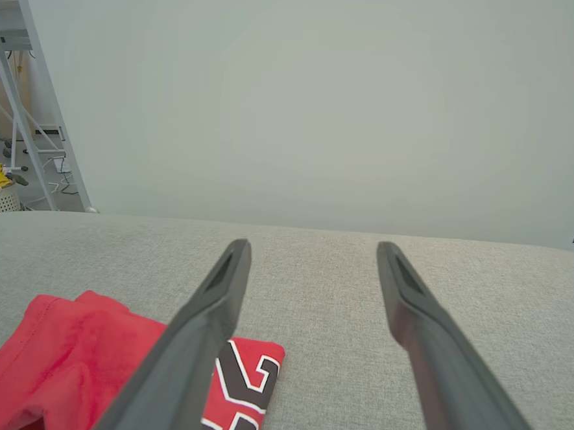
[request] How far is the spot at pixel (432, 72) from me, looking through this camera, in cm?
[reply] 53.1 cm.
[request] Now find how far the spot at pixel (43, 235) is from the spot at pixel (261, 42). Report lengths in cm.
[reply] 47.4 cm.
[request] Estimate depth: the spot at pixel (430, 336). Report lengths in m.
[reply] 0.071 m.
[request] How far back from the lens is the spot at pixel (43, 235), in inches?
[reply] 18.5 in.
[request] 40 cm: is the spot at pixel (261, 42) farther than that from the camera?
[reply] Yes.
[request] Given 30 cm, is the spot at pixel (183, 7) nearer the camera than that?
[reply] No.
